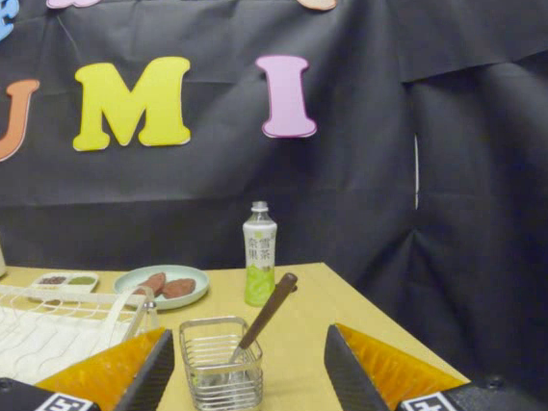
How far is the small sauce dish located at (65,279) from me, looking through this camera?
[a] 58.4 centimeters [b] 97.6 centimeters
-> [a]
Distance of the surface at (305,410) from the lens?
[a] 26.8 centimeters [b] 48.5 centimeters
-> [a]
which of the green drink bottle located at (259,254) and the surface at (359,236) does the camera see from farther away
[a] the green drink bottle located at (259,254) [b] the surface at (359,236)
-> [b]
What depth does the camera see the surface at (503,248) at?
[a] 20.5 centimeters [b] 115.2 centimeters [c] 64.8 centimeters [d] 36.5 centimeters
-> [c]
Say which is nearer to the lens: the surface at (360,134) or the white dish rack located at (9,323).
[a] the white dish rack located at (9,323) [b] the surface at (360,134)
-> [a]
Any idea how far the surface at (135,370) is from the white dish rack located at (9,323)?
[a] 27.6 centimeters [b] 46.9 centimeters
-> [b]
